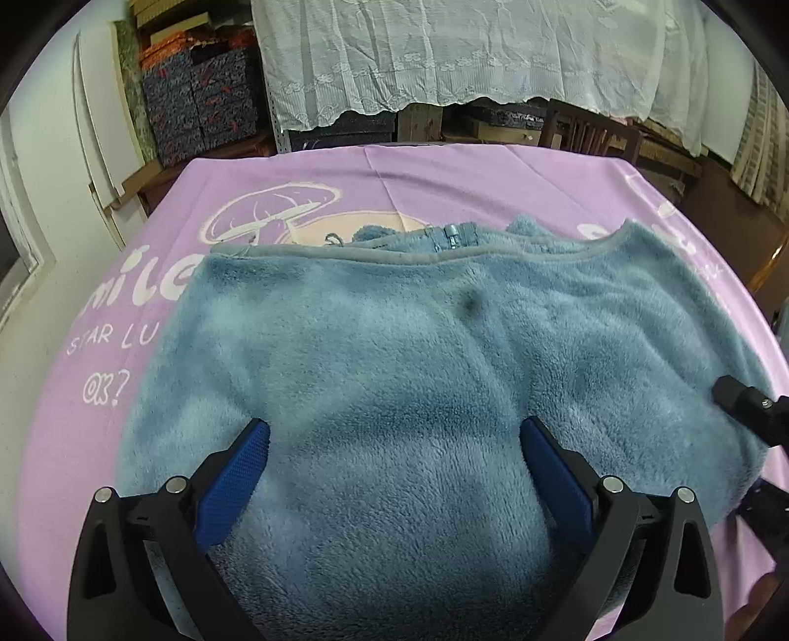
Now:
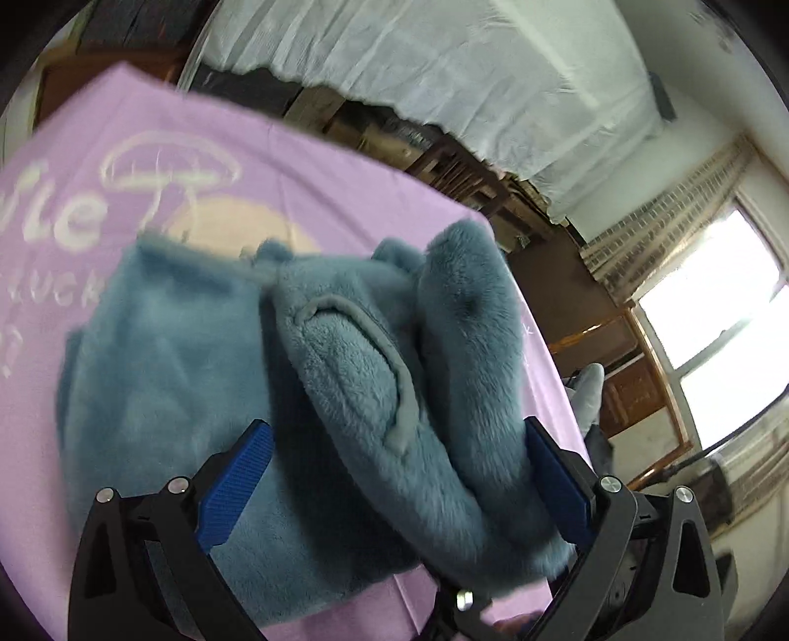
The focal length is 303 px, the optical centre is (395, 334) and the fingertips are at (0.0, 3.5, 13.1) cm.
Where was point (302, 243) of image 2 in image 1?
[415, 225]
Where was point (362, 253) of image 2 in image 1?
[498, 224]
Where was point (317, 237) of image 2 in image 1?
[435, 219]
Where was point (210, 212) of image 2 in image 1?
[313, 231]
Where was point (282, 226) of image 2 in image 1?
[393, 220]
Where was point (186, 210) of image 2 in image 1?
[287, 237]
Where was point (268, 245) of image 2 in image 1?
[366, 230]
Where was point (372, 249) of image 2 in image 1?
[510, 216]
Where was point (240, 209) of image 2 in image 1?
[346, 220]
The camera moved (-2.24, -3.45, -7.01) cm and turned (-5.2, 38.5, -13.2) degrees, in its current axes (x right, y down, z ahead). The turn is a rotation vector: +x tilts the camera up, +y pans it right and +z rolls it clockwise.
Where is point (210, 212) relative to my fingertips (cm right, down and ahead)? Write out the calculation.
In image 1: (313, 231)
Lens distortion: too large to triangulate
Depth by eye: about 22.4 cm
Right of the camera: about -17.1 cm
Down from the camera: about -11.3 cm
Offset = (right, down, depth) - fingertips = (-17.1, -11.3, 22.4) - (0.0, 3.5, 13.1) = (-17.1, -14.8, 9.3) cm
Would closing now pinch that exact spot? no
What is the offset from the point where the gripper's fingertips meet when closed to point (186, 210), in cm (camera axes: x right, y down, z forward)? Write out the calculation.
In image 1: (287, 237)
Lens distortion: too large to triangulate
Depth by eye: about 20.6 cm
Right of the camera: about -18.8 cm
Down from the camera: about -11.2 cm
Offset = (right, down, depth) - fingertips = (-18.8, -11.2, 20.6) - (0.0, 3.5, 13.1) = (-18.8, -14.7, 7.5) cm
Would closing now pinch that exact spot? no
